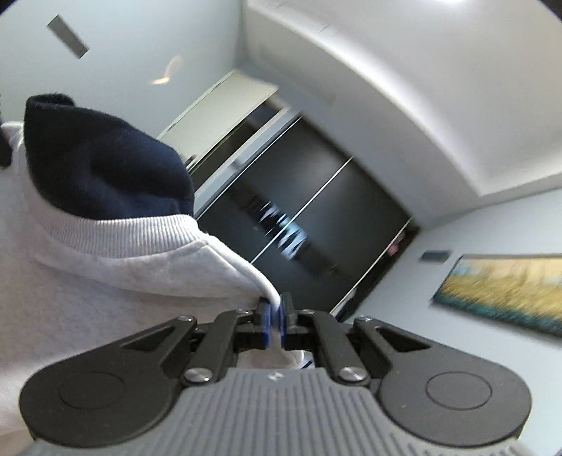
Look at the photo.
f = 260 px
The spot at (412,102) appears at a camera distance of 165.4 cm.
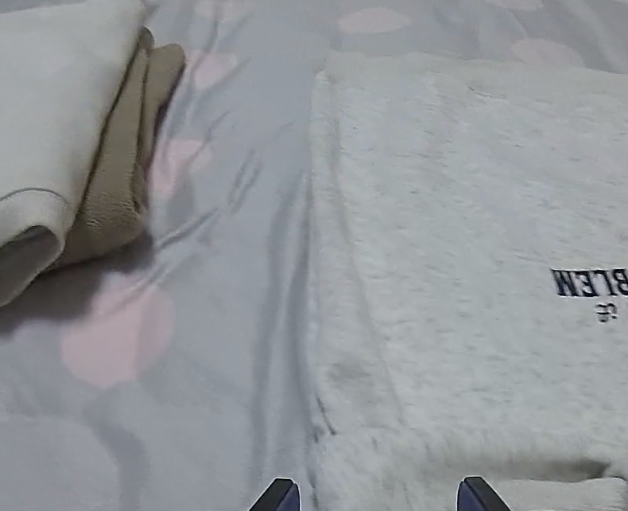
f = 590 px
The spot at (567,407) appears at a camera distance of 26.3 cm.
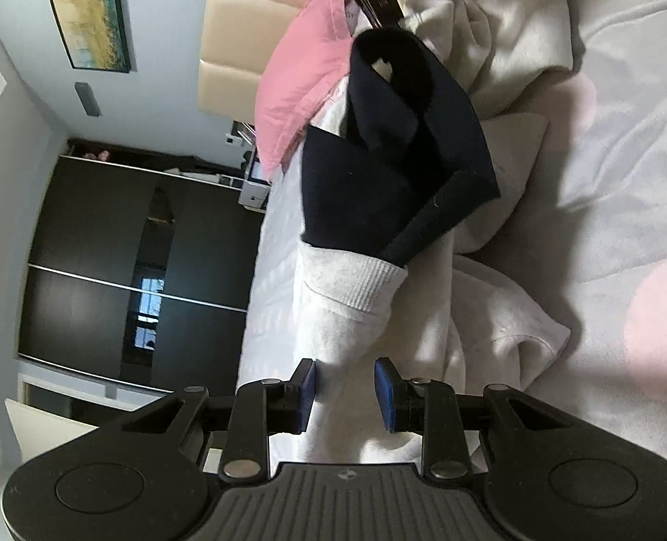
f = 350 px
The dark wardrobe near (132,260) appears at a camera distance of 234.6 cm.
